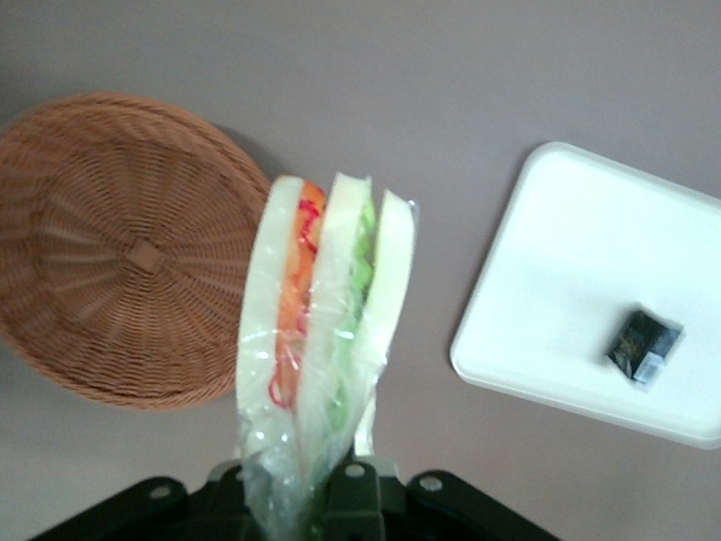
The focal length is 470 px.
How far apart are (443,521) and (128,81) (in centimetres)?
46.7

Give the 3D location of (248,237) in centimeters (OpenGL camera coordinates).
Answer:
(-11.1, 3.3, -46.7)

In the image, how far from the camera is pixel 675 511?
1.942ft

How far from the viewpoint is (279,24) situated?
16.72 inches

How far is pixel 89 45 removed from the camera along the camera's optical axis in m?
0.43

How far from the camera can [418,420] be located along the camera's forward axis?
54.2 centimetres

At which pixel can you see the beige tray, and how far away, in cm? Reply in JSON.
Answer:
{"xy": [564, 309], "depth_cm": 50.6}

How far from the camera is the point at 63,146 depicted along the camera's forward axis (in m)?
0.42

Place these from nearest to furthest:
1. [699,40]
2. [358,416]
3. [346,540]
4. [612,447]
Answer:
[346,540]
[358,416]
[699,40]
[612,447]

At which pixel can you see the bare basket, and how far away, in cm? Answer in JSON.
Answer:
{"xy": [117, 243], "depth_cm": 46.5}

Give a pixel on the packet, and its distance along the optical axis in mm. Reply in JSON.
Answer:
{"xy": [644, 344], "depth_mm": 478}

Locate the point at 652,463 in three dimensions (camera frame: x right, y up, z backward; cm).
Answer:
(36.7, -24.2, -56.9)

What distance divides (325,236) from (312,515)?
76 mm

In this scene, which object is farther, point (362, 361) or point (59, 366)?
point (59, 366)

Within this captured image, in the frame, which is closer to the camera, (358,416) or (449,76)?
(358,416)

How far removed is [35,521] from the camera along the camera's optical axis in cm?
56.6

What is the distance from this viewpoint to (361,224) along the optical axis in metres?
0.15

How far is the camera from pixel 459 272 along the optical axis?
494 millimetres

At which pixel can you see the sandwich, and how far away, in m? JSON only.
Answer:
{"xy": [323, 335], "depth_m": 0.126}

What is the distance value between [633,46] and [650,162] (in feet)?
0.37

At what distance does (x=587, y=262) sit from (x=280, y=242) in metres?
0.44
